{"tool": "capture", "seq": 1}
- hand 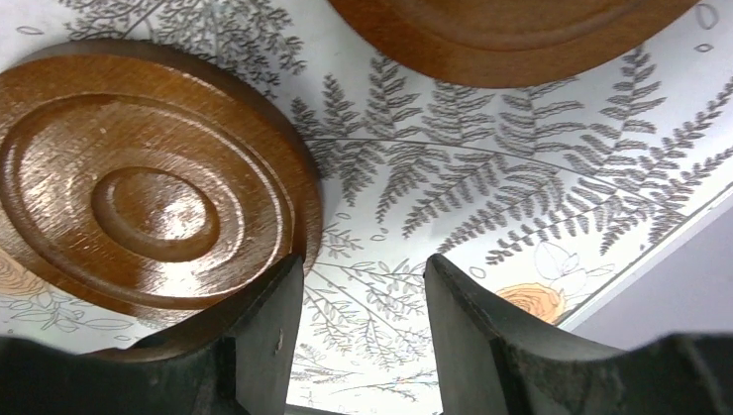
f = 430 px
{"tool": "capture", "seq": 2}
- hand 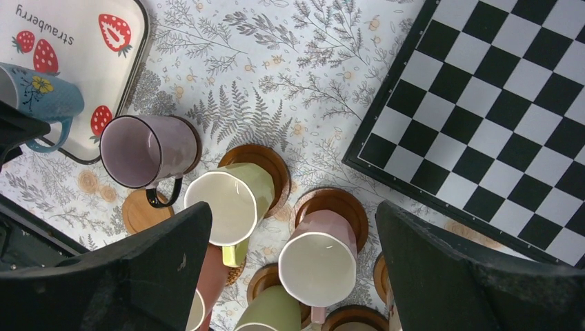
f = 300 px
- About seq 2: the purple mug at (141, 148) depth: 42.7 cm
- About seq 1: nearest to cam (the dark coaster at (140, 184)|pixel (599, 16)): pixel (599, 16)
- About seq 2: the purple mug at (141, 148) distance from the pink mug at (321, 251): 29.6 cm
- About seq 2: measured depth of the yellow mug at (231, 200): 38.6 cm
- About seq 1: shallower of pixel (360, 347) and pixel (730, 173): pixel (730, 173)
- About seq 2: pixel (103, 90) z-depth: 45.1 cm
